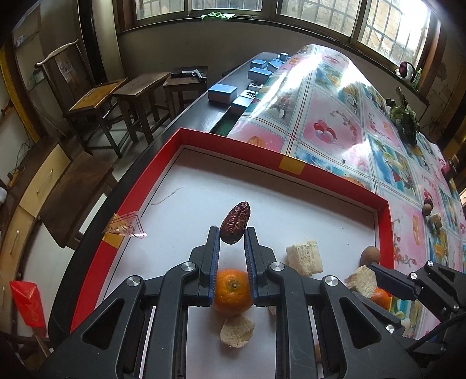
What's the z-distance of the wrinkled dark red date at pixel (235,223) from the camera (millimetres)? 119 mm.
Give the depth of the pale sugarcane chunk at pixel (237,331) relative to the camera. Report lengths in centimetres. 9.5 cm.
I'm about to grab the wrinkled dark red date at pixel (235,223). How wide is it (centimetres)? 1.6 cm.
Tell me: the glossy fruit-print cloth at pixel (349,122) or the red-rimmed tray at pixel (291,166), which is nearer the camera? The red-rimmed tray.
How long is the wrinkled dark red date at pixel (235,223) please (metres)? 0.032 m.
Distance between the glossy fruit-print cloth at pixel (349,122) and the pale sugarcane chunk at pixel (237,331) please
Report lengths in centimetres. 35.5 cm.
